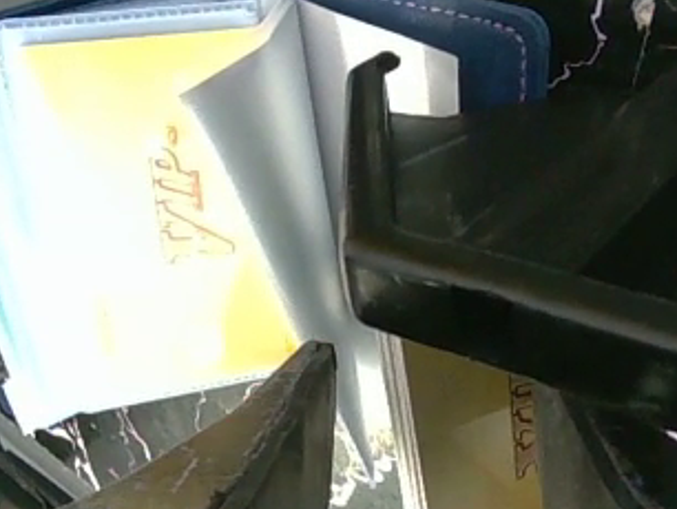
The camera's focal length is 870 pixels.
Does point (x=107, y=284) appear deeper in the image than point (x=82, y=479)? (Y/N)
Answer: N
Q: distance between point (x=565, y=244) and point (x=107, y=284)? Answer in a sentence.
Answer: The distance is about 12.6 centimetres.
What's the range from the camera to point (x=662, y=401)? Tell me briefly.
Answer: Approximately 7.3 centimetres.
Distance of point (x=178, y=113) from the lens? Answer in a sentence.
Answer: It's about 16.7 centimetres away.
